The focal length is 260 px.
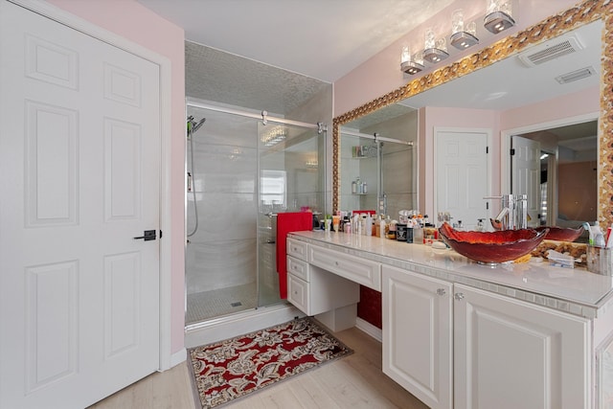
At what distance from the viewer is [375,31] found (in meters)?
1.89

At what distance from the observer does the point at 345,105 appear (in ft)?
8.35

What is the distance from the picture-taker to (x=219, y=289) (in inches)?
122

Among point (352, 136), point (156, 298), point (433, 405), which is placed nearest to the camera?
point (433, 405)

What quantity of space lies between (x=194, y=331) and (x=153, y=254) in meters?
0.75

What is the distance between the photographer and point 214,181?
313 cm

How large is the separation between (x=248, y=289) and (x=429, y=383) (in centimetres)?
213

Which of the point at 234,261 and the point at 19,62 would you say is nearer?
the point at 19,62

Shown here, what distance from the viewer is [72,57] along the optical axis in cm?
140

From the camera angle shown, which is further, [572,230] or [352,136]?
[352,136]

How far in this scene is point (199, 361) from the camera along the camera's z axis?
188 cm

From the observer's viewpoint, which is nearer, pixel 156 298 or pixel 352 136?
pixel 156 298

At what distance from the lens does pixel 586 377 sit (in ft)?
2.47

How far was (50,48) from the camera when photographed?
1.33 meters

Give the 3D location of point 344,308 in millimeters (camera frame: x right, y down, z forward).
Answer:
(331, 912, 2311)

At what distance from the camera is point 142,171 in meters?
1.68

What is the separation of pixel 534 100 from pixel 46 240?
98.9 inches

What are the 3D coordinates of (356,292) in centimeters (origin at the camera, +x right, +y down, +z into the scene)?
(43, 76, 228)

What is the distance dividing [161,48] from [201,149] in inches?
52.8

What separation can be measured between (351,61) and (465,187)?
1457 millimetres

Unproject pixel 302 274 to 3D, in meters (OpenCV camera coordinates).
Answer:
(-0.03, 0.56, 2.13)

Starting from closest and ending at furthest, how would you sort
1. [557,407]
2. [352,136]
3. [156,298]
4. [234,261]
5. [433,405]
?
[557,407]
[433,405]
[156,298]
[352,136]
[234,261]

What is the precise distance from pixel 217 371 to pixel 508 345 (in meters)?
1.67
